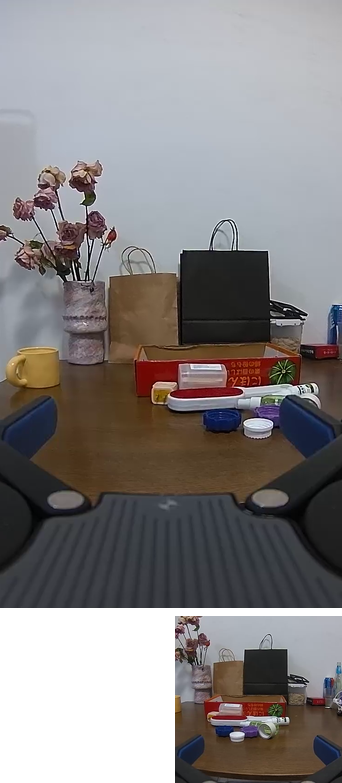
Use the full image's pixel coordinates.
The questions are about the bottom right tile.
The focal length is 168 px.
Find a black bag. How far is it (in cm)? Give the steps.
Pixel: (265, 672)
Edge pixels: (243, 666), (287, 666)
Apparent size = 287 - 243 = 44 px
Physical size ≈ 25.2 cm
Distance from the camera = focal length · physical size / apparent size = 168 · 25.2 / 44 = 96.2 cm
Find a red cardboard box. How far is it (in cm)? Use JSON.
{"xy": [245, 706], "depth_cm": 64.6}
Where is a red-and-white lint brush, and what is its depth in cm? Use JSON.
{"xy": [229, 720], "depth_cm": 55.4}
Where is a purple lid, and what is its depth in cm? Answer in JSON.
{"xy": [249, 731], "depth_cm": 46.0}
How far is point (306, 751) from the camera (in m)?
0.375
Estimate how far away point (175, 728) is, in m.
0.524
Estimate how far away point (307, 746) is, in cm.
40.3
